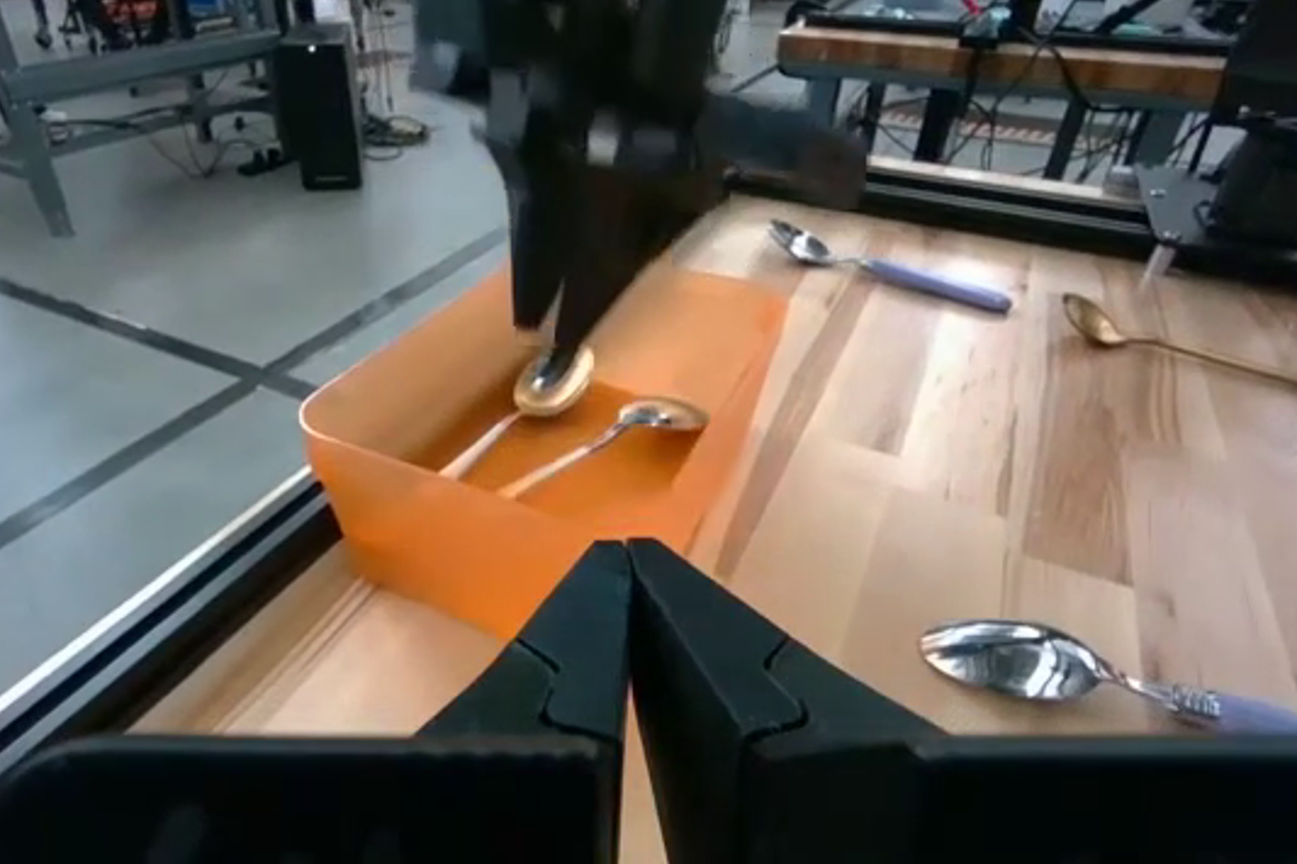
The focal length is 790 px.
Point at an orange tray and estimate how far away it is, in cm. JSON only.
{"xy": [470, 551], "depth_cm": 24.4}
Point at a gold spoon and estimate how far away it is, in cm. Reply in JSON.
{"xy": [1086, 315], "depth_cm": 45.4}
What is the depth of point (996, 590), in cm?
29.1
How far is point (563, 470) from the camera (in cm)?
34.2
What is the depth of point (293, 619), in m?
0.274
